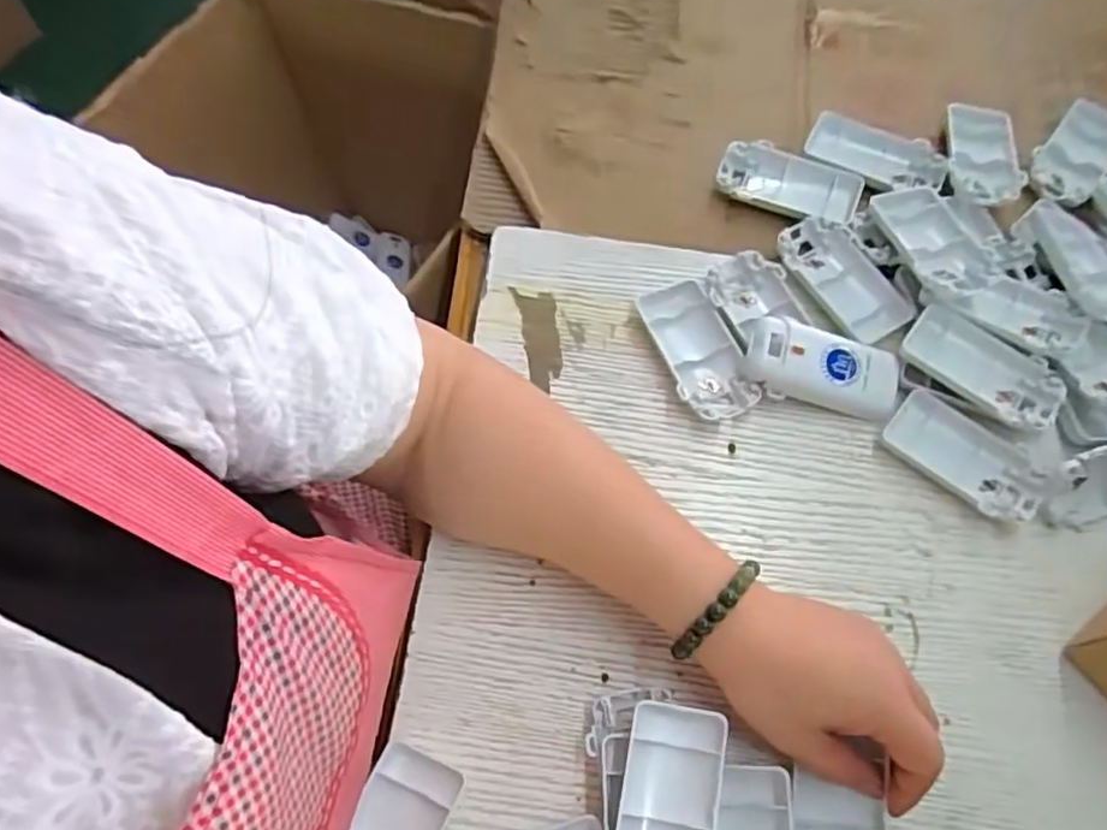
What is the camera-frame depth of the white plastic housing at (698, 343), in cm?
44.9
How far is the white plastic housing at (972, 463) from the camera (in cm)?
43.0
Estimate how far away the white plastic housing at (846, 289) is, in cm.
46.1
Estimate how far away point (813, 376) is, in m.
0.43
